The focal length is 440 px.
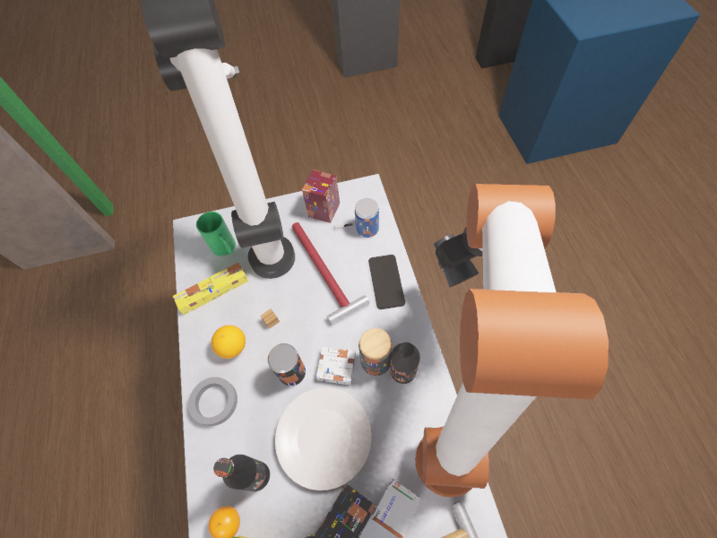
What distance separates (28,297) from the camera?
194.2 cm

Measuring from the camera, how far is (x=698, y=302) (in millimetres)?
1787

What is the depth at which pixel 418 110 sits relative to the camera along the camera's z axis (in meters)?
2.389

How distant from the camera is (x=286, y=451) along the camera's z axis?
0.950 metres

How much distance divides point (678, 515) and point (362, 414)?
123.8 centimetres

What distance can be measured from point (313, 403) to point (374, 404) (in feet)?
0.458

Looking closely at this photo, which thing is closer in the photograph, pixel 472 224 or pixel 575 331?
pixel 575 331

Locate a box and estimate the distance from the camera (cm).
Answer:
(347, 516), 76.0 cm

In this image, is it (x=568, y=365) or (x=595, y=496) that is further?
(x=595, y=496)

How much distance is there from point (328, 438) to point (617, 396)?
48.23 inches

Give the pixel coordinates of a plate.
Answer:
(323, 438)

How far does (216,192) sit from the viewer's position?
7.150 feet

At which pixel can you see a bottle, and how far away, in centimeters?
(243, 472), 79.3 centimeters

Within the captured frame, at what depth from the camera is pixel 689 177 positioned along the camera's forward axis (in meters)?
2.092

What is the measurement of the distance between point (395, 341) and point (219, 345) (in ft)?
1.374

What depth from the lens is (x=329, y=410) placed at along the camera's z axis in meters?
0.998

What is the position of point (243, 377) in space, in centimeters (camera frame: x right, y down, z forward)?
(-27.6, 26.1, 104.7)

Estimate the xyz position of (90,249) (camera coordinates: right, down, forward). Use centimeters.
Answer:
(-122.4, -8.8, 200.3)

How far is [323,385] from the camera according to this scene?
40.56 inches

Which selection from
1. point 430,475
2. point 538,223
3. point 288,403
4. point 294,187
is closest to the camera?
point 538,223
